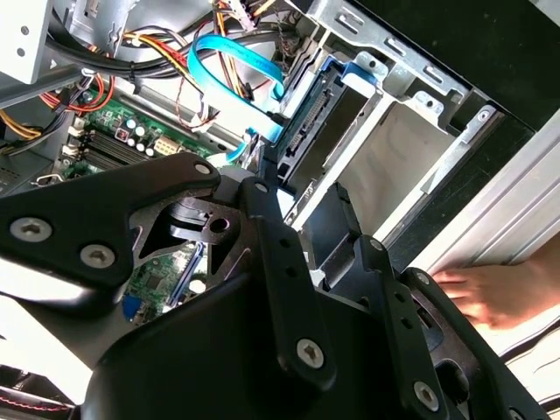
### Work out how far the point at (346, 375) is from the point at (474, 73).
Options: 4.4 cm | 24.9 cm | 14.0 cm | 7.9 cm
14.0 cm

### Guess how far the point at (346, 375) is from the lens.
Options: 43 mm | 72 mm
72 mm

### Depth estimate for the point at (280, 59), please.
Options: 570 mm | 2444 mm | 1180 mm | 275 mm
275 mm

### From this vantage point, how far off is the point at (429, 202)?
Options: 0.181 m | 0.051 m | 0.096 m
0.181 m

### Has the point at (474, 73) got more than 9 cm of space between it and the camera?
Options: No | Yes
Yes

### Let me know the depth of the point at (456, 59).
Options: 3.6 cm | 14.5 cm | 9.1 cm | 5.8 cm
14.5 cm

